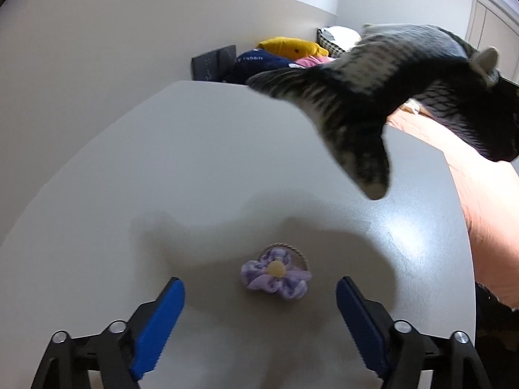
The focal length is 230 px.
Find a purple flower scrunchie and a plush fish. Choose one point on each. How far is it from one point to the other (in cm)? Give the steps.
Purple flower scrunchie: pixel (271, 274), depth ≈ 13.7 cm
Plush fish: pixel (348, 96), depth ≈ 8.0 cm
Gap in the image plane ≈ 8.9 cm
Depth gap = 13.7 − 8.0 = 5.7 cm
Straight-line distance = √(gap in the image plane² + depth gap²) = √(8.9² + 5.7²) = 10.6 cm
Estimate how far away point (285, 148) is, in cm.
22.9
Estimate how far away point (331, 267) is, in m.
0.153
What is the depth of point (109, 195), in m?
0.183
